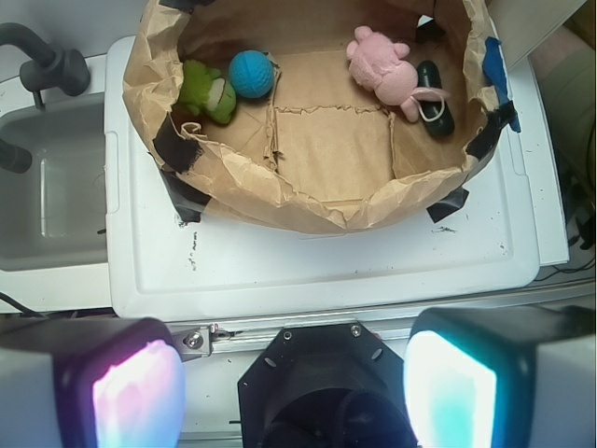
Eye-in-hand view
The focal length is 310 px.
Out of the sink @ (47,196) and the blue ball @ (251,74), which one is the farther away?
the sink

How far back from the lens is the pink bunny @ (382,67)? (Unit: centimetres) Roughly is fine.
26 cm

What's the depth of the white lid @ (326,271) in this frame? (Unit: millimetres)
286 mm

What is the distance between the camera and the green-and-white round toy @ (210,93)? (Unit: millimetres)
271 mm

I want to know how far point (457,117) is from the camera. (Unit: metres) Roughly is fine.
0.27 m

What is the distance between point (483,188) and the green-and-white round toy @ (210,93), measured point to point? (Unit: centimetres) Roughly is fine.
27 cm

